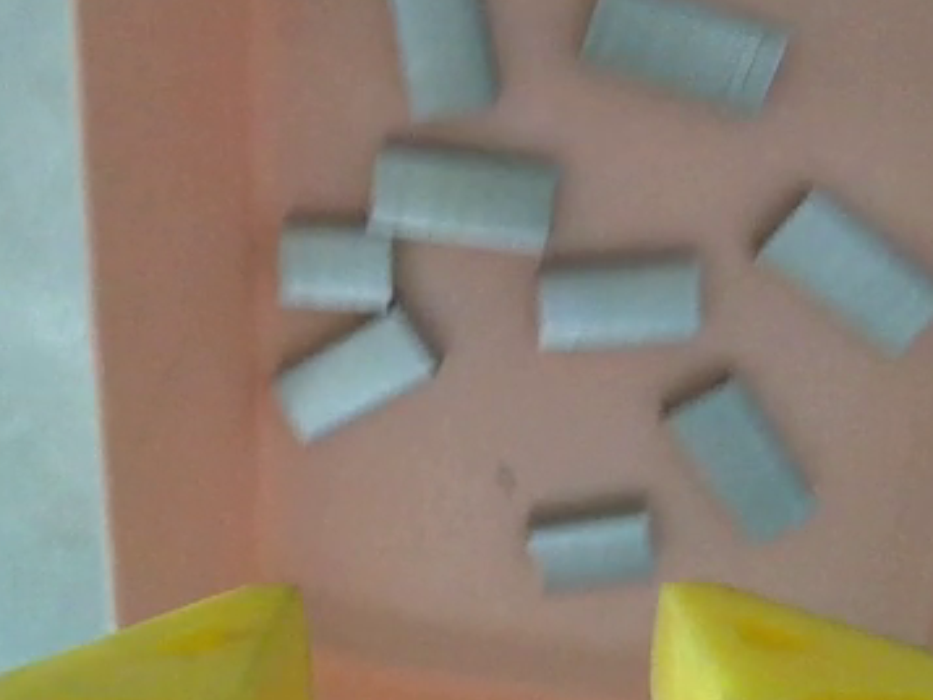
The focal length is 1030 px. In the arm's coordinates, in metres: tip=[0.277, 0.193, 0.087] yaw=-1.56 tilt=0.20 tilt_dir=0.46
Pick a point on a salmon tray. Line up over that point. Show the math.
Salmon tray: pixel (171, 14)
Spot straight below the gripper: (512, 343)
Offset right in the picture: about -0.050 m
Offset up in the picture: about 0.053 m
Picture right, in the arm's axes = (cos(yaw), sin(yaw)) = (cos(-1.56), sin(-1.56)) = (0.011, -1.000)
Picture up, in the arm's axes = (-sin(yaw), cos(yaw)) = (1.000, 0.011)
Move = offset right * picture right + offset up * picture up = -0.050 * (0.011, -1.000) + 0.053 * (1.000, 0.011) = (0.052, 0.051) m
Goal = tip + move = (0.277, 0.193) + (0.052, 0.051) = (0.329, 0.244) m
Distance to move = sqrt(0.052^2 + 0.051^2) = 0.073 m
Already lined up (within 0.02 m)? 0.073 >= 0.02, so no
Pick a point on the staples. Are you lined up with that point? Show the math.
Staples: pixel (463, 199)
Spot straight below the gripper: (512, 343)
Offset right in the picture: about -0.008 m
Offset up in the picture: about 0.024 m
Picture right, in the arm's axes = (cos(yaw), sin(yaw)) = (cos(-1.56), sin(-1.56)) = (0.011, -1.000)
Picture up, in the arm's axes = (-sin(yaw), cos(yaw)) = (1.000, 0.011)
Move = offset right * picture right + offset up * picture up = -0.008 * (0.011, -1.000) + 0.024 * (1.000, 0.011) = (0.024, 0.008) m
Goal = tip + move = (0.277, 0.193) + (0.024, 0.008) = (0.301, 0.201) m
Distance to move = sqrt(0.024^2 + 0.008^2) = 0.025 m
Lined up (within 0.02 m)? 0.025 >= 0.02, so no
